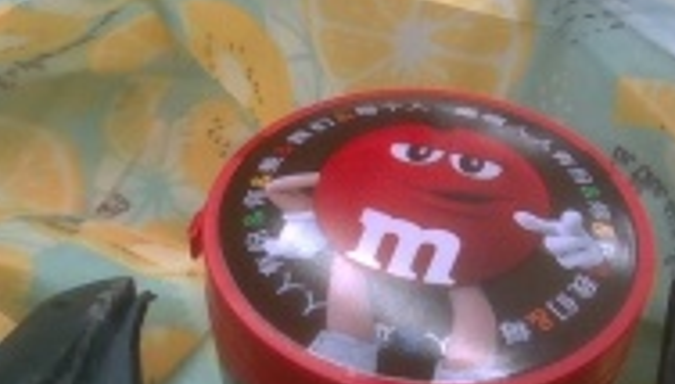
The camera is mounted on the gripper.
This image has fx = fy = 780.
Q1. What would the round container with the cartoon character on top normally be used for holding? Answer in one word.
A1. Candy

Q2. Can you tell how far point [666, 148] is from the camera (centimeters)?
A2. 14.9cm.

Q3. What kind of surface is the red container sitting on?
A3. It is sitting on a pale green covering printed with yellow and orange fruit slices.

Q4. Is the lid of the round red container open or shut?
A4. The lid is shut.

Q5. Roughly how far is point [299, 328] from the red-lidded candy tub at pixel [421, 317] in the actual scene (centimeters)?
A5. 1.6cm.

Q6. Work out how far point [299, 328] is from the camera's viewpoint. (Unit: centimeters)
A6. 10.2cm.

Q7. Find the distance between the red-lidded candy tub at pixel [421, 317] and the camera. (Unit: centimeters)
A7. 10.4cm.

